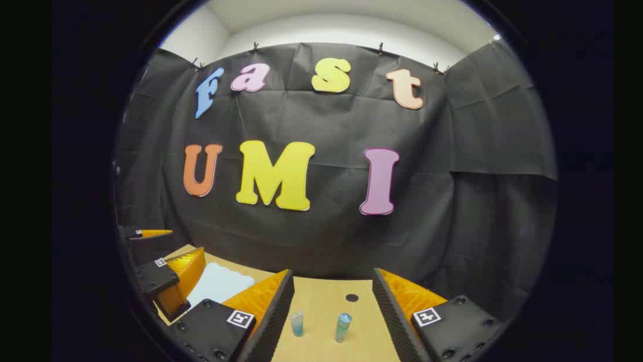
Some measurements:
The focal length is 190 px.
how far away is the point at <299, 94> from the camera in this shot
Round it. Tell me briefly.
The depth of the point at <299, 94> is 80 cm.
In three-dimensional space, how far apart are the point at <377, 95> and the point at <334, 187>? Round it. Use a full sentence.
The distance of the point at <377, 95> from the point at <334, 187> is about 54 cm.
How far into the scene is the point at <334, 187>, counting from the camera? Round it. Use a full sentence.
The range from the camera to the point at <334, 187> is 80 cm.
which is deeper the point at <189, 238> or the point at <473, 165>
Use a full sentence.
When the point at <189, 238> and the point at <473, 165> are compared by camera distance, the farther is the point at <189, 238>.
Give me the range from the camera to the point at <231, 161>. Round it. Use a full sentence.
From the lens, the point at <231, 161> is about 84 cm away.
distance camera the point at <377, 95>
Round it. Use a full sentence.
The range from the camera to the point at <377, 95> is 81 cm.
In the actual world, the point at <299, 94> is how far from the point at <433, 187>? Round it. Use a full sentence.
A straight line from the point at <299, 94> to the point at <433, 187> would be 80 cm long.
